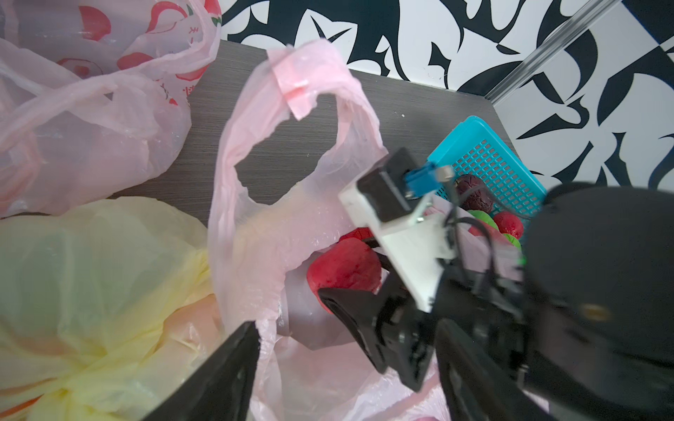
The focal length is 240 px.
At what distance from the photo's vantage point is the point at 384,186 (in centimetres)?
12.5

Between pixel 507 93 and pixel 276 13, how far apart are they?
0.724 meters

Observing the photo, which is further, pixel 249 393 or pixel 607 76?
pixel 607 76

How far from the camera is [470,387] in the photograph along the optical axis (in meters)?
0.071

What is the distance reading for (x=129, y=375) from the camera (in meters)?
0.136

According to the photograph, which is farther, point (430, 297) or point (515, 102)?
point (515, 102)

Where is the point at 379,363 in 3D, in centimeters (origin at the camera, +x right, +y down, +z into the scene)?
(2.8, 10.6, 16.8)

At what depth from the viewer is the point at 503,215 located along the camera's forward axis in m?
0.445

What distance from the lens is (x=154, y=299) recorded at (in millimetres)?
153

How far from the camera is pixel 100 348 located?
0.440 ft

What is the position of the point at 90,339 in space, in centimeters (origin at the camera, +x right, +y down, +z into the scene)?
(-14.0, 7.1, 13.2)

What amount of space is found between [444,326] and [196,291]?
0.178m

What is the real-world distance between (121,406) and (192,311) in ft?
0.193

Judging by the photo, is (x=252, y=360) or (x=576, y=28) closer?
(x=252, y=360)

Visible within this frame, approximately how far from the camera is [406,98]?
577 millimetres

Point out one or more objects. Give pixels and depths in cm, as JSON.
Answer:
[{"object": "round red apple", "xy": [342, 266], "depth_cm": 21.9}]

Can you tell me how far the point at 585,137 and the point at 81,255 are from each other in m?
0.928

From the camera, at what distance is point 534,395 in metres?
0.126
